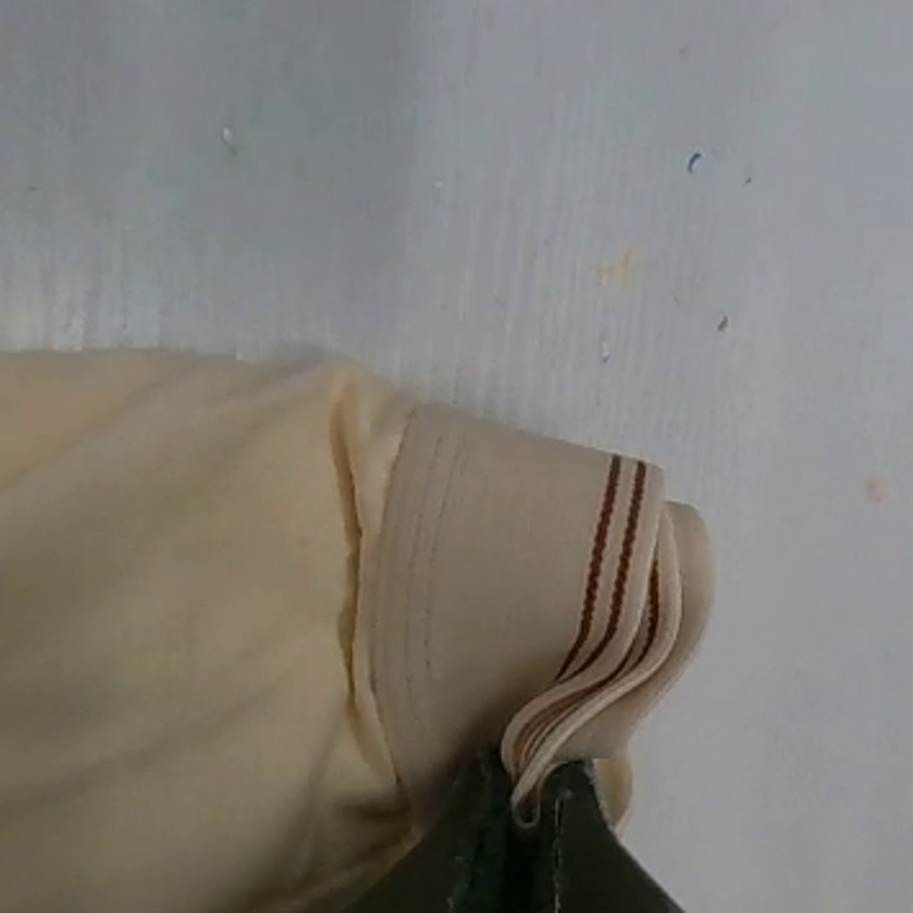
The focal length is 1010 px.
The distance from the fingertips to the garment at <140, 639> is 5.8 cm.
